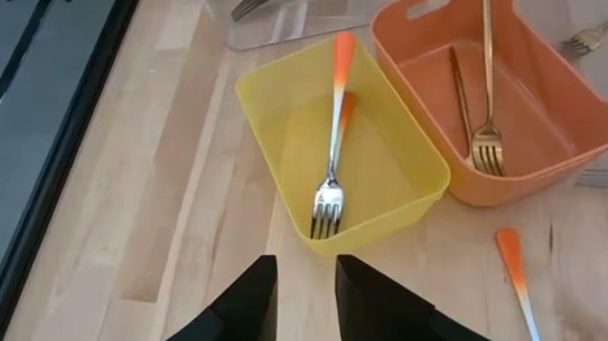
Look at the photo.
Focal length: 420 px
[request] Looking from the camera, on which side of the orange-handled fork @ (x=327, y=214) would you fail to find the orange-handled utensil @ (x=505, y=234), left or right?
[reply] Left
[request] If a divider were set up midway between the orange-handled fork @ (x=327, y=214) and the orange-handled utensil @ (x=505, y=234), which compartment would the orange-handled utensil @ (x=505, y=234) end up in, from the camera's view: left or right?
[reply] Right
